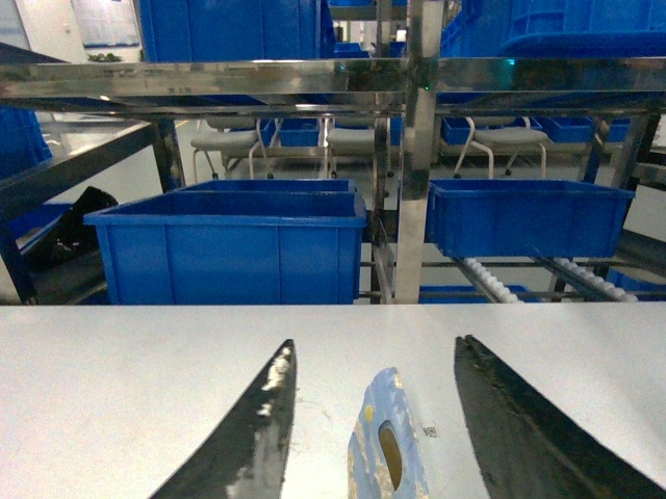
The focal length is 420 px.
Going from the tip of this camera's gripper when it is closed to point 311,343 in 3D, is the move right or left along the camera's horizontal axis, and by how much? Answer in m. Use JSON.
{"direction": "left", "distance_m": 0.049}

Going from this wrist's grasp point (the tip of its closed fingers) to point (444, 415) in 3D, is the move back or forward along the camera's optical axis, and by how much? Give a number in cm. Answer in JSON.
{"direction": "forward", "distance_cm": 36.1}

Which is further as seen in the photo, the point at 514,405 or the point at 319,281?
the point at 319,281

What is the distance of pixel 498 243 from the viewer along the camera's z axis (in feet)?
3.54

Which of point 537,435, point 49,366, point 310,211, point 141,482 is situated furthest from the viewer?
point 310,211

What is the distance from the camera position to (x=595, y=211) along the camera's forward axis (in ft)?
3.41

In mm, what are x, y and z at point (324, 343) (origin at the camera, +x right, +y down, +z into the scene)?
(-23, 120, 580)

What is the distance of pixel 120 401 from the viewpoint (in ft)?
1.60

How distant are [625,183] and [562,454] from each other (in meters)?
1.46

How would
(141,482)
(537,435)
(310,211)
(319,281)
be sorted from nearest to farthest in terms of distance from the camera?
(537,435), (141,482), (319,281), (310,211)

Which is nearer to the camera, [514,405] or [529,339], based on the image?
[514,405]

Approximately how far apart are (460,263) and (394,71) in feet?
2.29

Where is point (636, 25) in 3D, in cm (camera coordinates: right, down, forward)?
(34.2, -26.9, 48.0)

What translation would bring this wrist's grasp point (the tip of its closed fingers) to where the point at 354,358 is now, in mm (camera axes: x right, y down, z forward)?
(9, 111, 453)

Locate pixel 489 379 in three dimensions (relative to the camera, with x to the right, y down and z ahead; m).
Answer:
(0.030, 0.025, 0.084)

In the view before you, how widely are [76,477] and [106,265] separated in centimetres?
39.5

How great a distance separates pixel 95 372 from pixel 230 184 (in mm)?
904

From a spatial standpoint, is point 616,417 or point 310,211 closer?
point 616,417

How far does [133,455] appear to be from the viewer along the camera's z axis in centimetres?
42.2

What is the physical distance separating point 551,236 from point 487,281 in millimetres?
282

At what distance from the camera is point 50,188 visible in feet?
2.75

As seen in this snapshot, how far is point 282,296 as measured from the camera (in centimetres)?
72.8

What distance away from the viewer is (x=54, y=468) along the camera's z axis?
1.347 feet

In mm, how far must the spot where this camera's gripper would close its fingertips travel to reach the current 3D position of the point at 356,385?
427

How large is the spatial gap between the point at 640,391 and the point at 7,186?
100.6cm

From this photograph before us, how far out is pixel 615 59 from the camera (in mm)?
492

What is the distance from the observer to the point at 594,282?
2.980 feet
